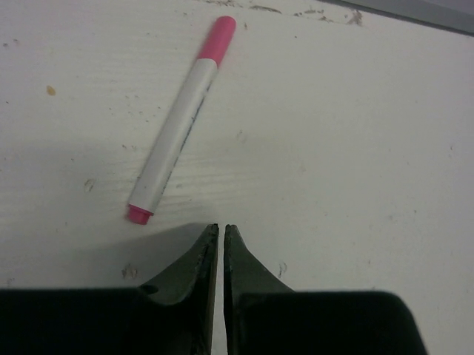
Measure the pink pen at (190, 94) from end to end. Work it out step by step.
True size ≈ 12.3 cm
Edge pixels: (134, 222), (226, 16)
Size in the image = √((226 − 134)² + (222 − 16)²) = 226 px
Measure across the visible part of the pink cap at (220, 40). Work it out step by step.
True size ≈ 1.2 cm
Edge pixels: (208, 34), (228, 44)
Size in the image = √((228 − 208)² + (44 − 34)²) = 22 px
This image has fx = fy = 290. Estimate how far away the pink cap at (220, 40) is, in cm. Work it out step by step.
Depth = focal length × true size ÷ size in the image = 290 × 1.2 ÷ 22 = 15.8 cm
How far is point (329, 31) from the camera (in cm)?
20.8
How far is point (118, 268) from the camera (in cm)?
13.8
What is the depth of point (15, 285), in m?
0.12
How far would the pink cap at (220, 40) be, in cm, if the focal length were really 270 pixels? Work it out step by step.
Depth = focal length × true size ÷ size in the image = 270 × 1.2 ÷ 22 = 14.7 cm
